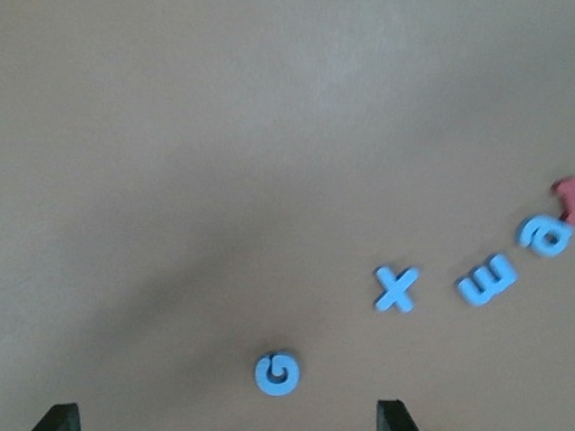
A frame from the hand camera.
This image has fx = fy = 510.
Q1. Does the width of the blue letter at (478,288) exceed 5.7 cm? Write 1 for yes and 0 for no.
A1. 0

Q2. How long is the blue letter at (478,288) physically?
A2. 4 cm

